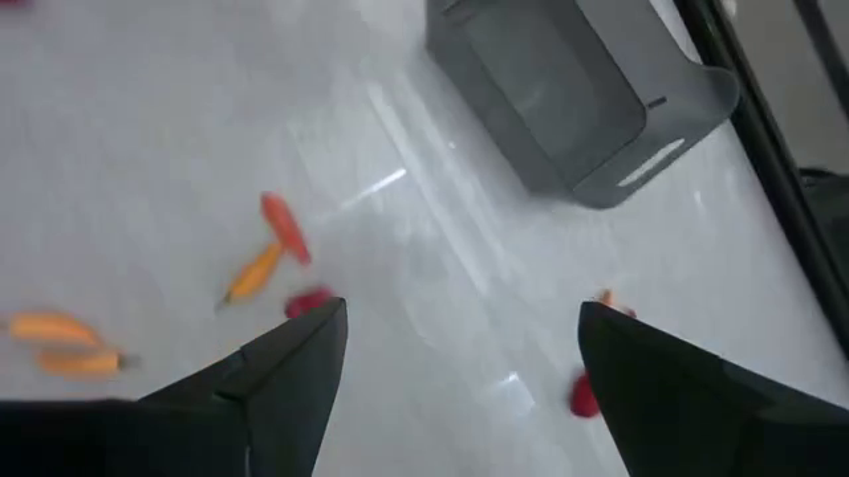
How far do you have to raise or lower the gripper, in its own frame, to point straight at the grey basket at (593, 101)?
Up: 3.9 cm

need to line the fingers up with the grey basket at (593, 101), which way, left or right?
Right

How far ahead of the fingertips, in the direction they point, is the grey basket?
About 27.6 cm

